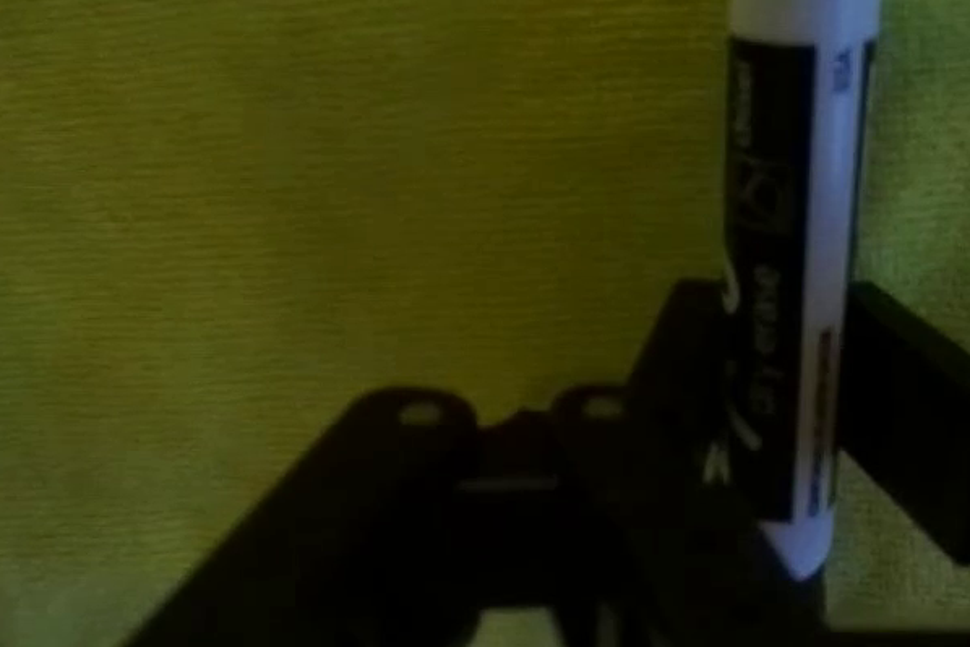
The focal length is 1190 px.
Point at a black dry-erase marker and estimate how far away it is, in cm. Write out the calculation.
Location: (797, 211)
Opposite edges: (723, 223), (857, 231)
Span in the image = sqrt((857 - 723)**2 + (231 - 223)**2) = 134 px
Real span ~ 1.7 cm
Distance = focal length * real span / span in the image = 1190 * 1.7 / 134 = 15.1 cm
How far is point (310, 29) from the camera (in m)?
0.172
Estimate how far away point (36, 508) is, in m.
0.216
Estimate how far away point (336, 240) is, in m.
0.183
